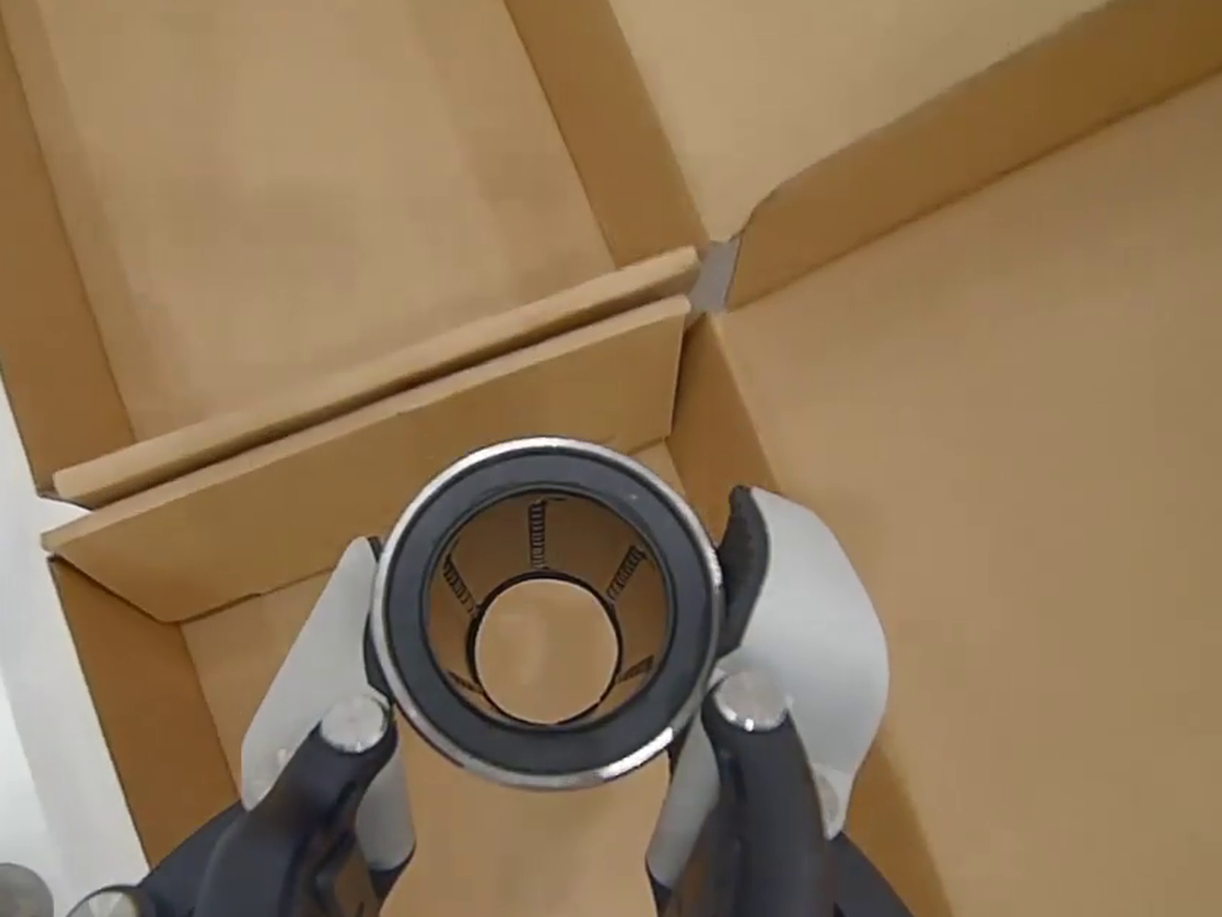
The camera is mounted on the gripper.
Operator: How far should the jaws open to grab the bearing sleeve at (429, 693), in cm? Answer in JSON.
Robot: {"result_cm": 4.8}
